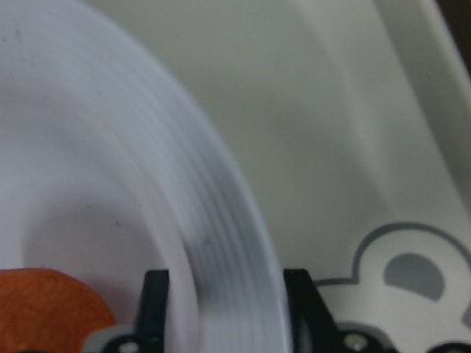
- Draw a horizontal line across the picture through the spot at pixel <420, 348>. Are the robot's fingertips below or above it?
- Above.
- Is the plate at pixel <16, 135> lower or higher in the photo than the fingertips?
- Higher.
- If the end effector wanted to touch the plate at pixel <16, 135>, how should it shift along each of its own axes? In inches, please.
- Left: 3 inches; up: 2 inches; forward: 2 inches.
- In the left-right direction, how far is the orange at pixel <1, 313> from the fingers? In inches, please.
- Left: 3 inches.
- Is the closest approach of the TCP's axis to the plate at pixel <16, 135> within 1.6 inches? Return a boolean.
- False
